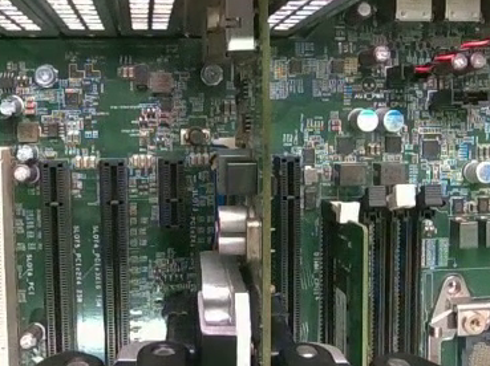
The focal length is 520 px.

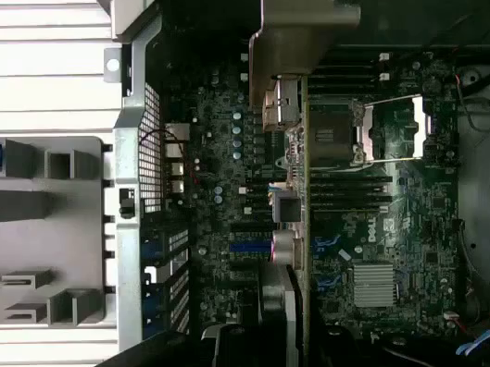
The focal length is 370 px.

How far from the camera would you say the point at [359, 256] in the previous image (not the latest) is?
It's about 17.3 centimetres away.
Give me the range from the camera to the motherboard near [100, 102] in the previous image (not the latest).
About 18.0 centimetres from the camera.
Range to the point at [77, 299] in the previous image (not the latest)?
Maybe 18.5 centimetres.
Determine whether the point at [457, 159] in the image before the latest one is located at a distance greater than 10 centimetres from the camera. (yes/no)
yes
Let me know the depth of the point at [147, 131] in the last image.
The point at [147, 131] in the last image sits about 31.4 centimetres away.
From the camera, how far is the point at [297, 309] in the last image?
It's roughly 12.0 centimetres from the lens.
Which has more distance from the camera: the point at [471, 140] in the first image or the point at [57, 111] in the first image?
The point at [471, 140] in the first image is further away.
